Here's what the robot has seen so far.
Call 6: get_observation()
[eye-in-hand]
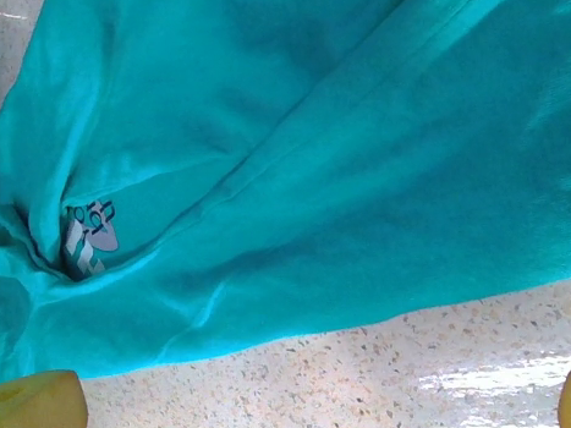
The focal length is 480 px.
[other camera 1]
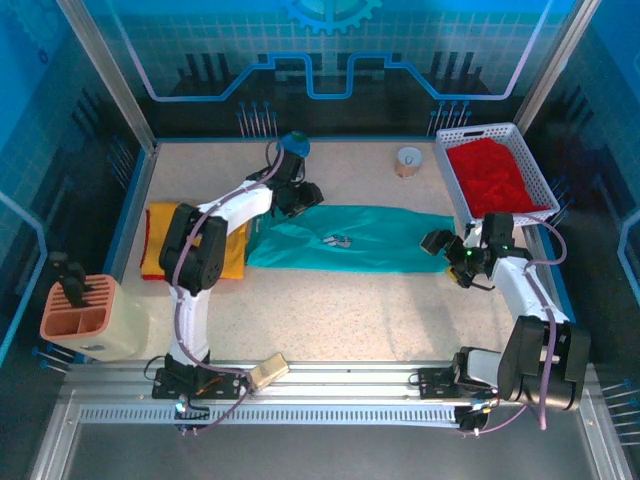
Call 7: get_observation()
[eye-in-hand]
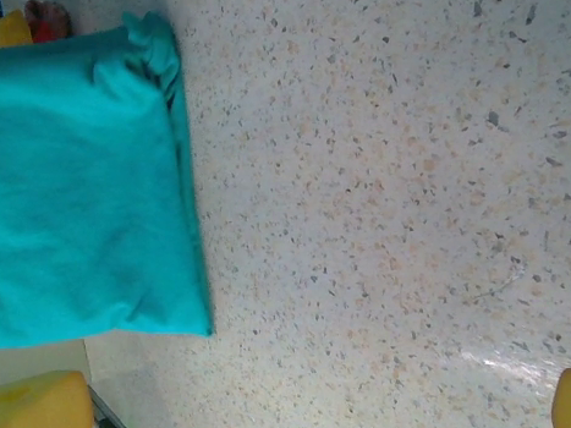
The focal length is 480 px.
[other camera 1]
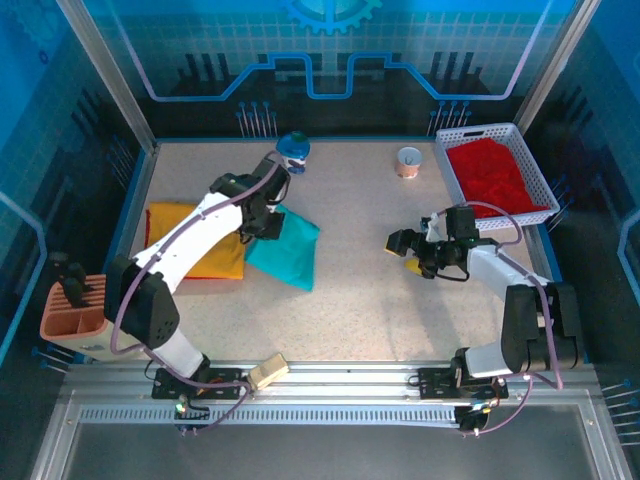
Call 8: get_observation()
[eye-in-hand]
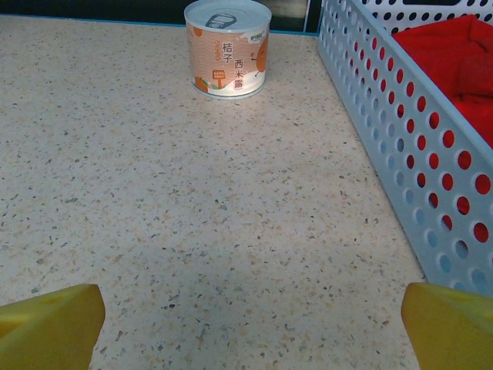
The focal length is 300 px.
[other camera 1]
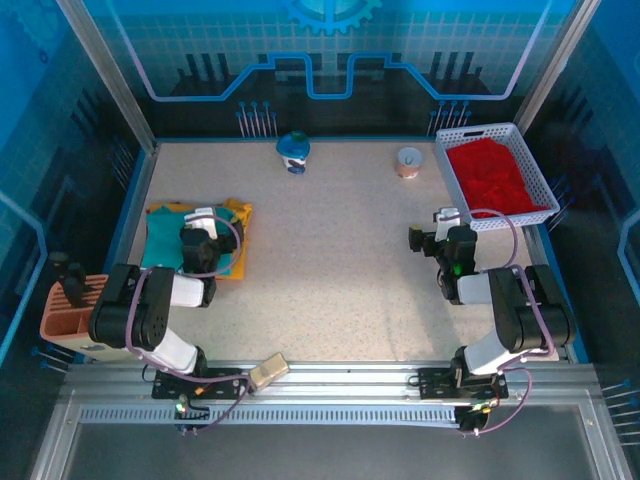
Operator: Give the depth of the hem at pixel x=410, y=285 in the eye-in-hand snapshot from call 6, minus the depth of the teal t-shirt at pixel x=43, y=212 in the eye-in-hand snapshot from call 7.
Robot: -4.8 inches
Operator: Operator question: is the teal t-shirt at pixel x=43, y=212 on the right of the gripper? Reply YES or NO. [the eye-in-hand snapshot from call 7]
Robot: NO
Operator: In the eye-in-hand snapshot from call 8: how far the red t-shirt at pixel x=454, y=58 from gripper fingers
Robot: 12.5 inches
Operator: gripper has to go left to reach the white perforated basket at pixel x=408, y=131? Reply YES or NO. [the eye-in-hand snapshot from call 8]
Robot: NO
